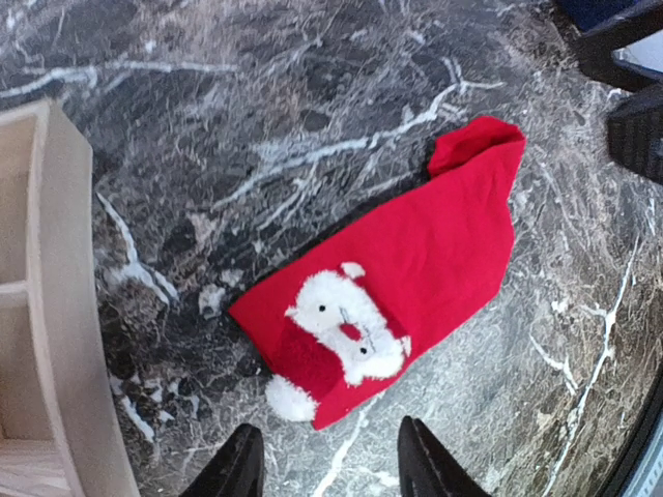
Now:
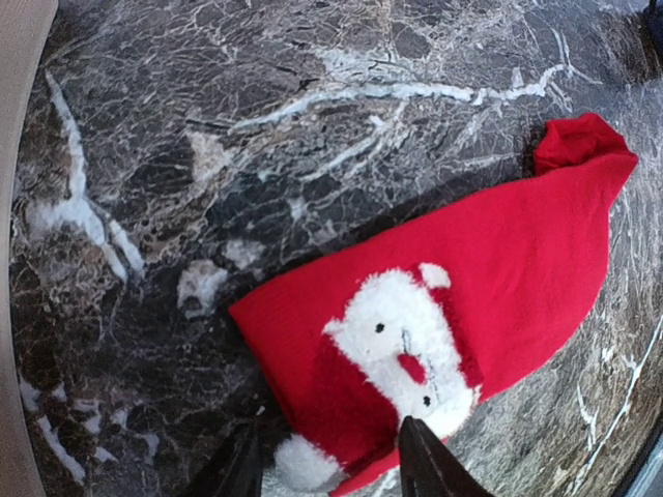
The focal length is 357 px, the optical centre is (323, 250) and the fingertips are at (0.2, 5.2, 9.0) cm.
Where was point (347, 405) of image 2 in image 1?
[307, 357]
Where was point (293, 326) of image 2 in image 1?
[266, 315]
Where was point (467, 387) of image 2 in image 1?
[395, 339]
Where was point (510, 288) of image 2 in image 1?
[419, 267]
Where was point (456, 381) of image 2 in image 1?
[385, 336]
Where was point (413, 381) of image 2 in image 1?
[351, 339]
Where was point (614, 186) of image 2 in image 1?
[508, 170]
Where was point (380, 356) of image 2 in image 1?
[327, 326]
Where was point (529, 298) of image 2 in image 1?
[437, 271]
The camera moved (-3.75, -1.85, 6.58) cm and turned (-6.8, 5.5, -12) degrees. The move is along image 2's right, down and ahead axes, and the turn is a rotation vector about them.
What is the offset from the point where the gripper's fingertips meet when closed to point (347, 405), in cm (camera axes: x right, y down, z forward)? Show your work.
Same point in image 1: (307, 357)
Lens distortion: small
Corrected for the turn = (307, 357) rotated by (6.8, -5.5, 12) degrees = (256, 304)
Disparity in y = 304 - 405 = -101 px
Pixels from centre = 304 - 250 = 54 px
Depth = (focal length · move down - pixels from centre · move ahead) / disparity = (357 · (-1.85) - 54 · 6.58) / (-101) = (-660.45 - 355.32) / (-101) = -1015.77 / (-101) = 10.1 cm
Right of the camera ≈ 0.7 cm
Down from the camera ≈ 4.7 cm
From the fingertips = (right, down, depth) - fingertips = (0.7, 4.7, 10.1) - (0.2, 5.2, 9.0) = (0.5, -0.5, 1.1) cm
Is that point where the fingertips would close? maybe
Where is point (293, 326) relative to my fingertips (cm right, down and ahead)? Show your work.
Same point in image 1: (266, 315)
Lens distortion: small
Corrected for the turn = (266, 315) rotated by (6.8, -5.5, 12) degrees = (223, 256)
Disparity in x = 223 - 293 = -70 px
Pixels from centre = 223 - 323 = -100 px
Depth = (focal length · move right - pixels from centre · move ahead) / disparity = (357 · (-3.75) - (-100) · 6.58) / (-70) = (-1338.75 - (-658)) / (-70) = -680.75 / (-70) = 9.7 cm
Right of the camera = (x - centre x) · depth / focal length = (293 - 323) · 9.7 / 357 = -0.8 cm
Down from the camera = (y - centre y) · depth / focal length = (326 - 250) · 9.7 / 357 = 2.1 cm
From the fingertips = (right, down, depth) - fingertips = (-0.8, 2.1, 9.7) - (0.2, 5.2, 9.0) = (-1.0, -3.1, 0.7) cm
Is that point where the fingertips would close? no
